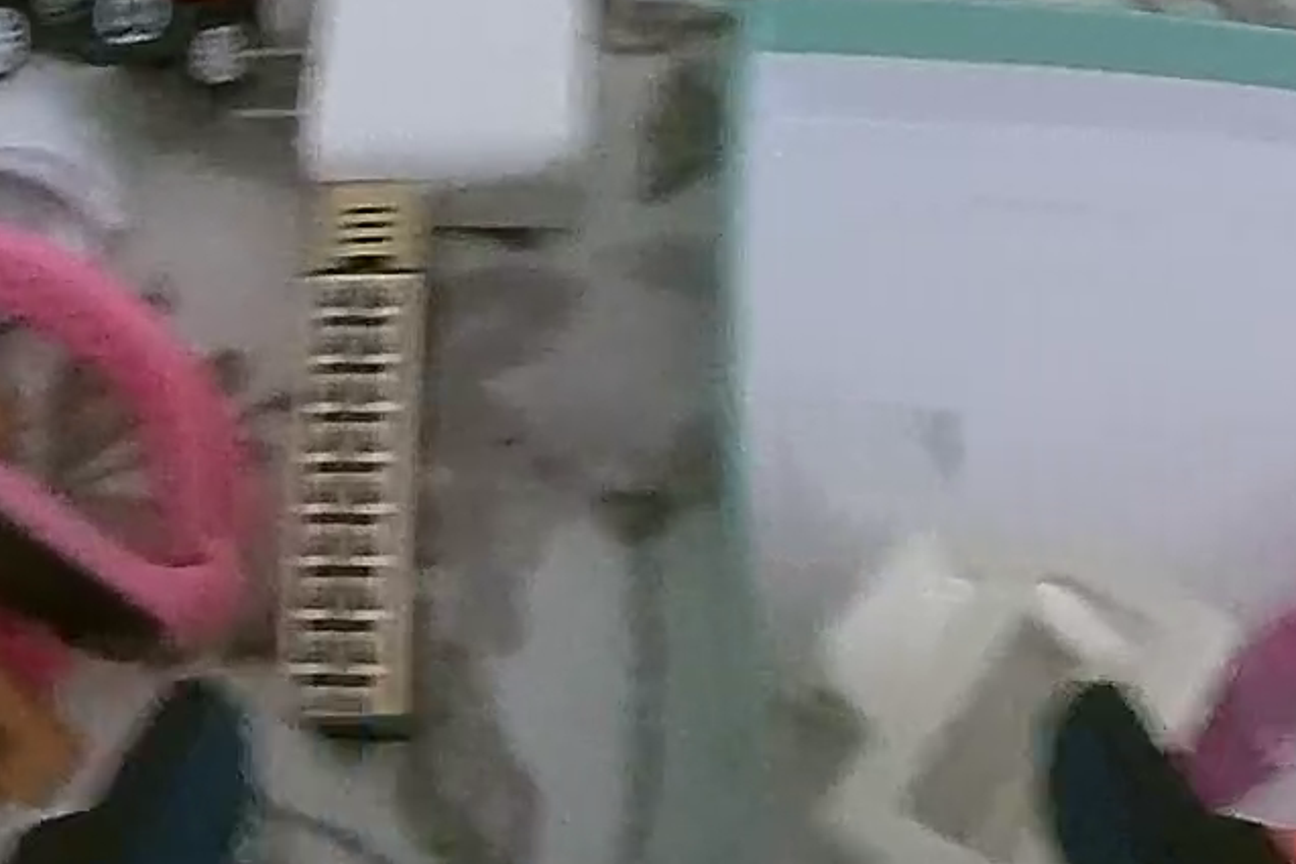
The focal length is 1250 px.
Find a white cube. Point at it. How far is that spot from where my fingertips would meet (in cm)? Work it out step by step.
Where the fingertips would meet: pixel (635, 697), depth ≈ 13.1 cm
White cube: pixel (450, 94), depth ≈ 18.4 cm
Ahead = object depth - fingertip depth = 18.4 - 13.1 = 5.3 cm
Right of the fingertips ≈ -2.8 cm
Down from the fingertips ≈ -7.7 cm
Straight-line distance = √(ahead² + right² + down²) = √(5.3² + (-2.8)² + (-7.7)²) = 9.8 cm
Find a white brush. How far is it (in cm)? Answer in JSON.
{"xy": [967, 765], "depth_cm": 14.6}
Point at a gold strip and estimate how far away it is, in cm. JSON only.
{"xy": [357, 478], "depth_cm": 16.6}
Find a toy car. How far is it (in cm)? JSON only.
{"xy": [76, 11], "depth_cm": 17.2}
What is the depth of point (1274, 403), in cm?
19.5
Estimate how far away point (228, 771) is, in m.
0.097
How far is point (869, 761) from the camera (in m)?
0.149
